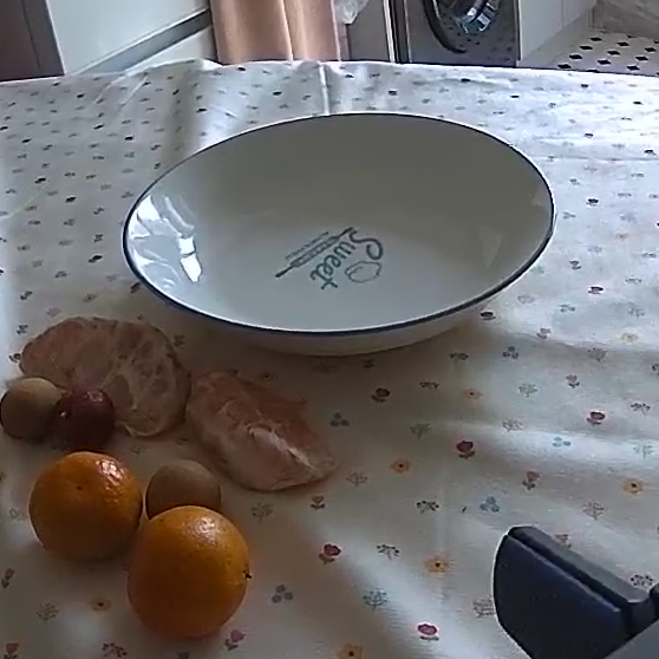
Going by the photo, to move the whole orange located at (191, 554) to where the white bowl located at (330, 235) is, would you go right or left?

right

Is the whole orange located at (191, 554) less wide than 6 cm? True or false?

True

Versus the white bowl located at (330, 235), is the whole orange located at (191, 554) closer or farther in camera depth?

closer

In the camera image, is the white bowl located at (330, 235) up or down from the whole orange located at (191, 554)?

up

